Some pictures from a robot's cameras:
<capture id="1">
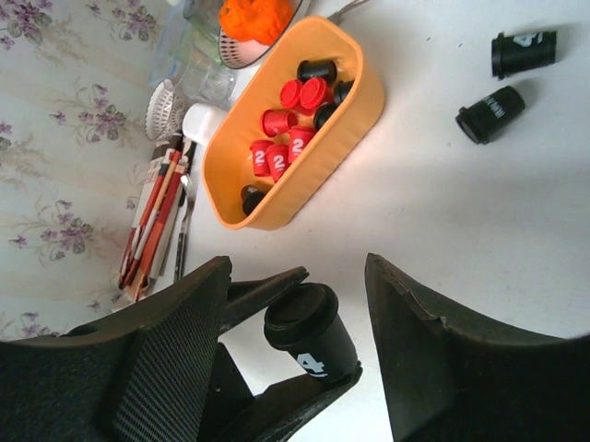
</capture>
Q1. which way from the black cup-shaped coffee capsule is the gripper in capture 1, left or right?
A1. left

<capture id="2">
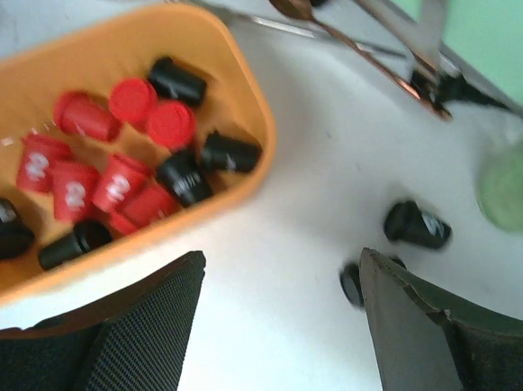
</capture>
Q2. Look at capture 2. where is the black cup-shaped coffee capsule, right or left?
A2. left

